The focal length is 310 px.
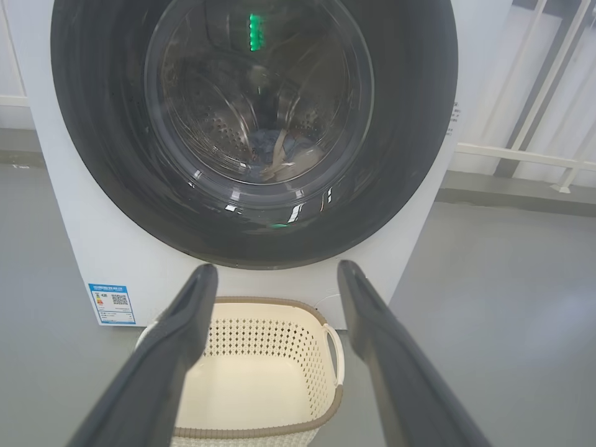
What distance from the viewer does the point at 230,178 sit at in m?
0.459

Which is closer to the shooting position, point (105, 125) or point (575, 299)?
point (105, 125)

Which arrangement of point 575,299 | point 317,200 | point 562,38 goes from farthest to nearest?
1. point 562,38
2. point 575,299
3. point 317,200

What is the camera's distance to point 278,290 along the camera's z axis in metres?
0.562

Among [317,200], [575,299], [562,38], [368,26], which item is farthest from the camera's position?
[562,38]

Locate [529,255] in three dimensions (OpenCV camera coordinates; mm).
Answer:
(771, 107, 1026)

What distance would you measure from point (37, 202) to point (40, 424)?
0.657 metres

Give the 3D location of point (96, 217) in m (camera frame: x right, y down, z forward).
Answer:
(-0.299, -0.008, 0.436)

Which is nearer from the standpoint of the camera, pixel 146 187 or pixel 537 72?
pixel 146 187

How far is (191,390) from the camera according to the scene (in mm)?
523

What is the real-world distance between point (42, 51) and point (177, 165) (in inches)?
7.49

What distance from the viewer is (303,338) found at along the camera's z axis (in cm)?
55.4

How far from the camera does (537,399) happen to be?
1.931 ft

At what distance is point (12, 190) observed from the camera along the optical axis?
0.860 metres

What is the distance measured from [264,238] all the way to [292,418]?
0.307 m

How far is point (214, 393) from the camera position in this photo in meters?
0.524

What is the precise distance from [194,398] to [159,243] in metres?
0.273

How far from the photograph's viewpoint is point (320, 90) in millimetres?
403

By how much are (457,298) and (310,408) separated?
0.500 m

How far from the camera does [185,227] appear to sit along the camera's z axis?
426 millimetres

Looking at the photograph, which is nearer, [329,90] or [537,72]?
[329,90]

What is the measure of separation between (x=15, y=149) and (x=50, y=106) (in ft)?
2.916

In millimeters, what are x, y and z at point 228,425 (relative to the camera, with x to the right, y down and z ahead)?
(-111, 325, 485)
